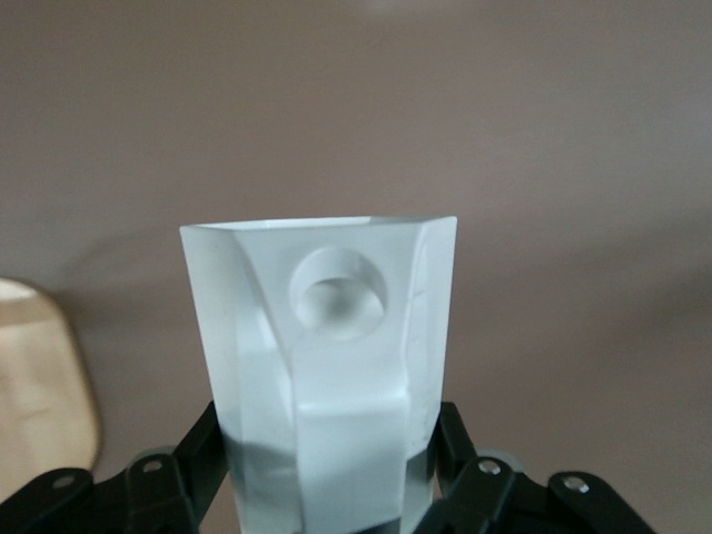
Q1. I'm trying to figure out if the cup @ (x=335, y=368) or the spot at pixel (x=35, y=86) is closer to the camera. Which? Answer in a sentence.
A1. Of the cup @ (x=335, y=368) and the spot at pixel (x=35, y=86), the lower depth value goes to the cup @ (x=335, y=368).

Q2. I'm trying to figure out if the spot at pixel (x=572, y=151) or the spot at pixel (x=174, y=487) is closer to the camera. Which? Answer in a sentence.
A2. Of the spot at pixel (x=572, y=151) and the spot at pixel (x=174, y=487), the lower depth value goes to the spot at pixel (x=174, y=487).

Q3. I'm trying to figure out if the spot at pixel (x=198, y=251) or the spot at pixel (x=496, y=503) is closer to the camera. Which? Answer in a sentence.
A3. Of the spot at pixel (x=198, y=251) and the spot at pixel (x=496, y=503), the lower depth value goes to the spot at pixel (x=496, y=503).

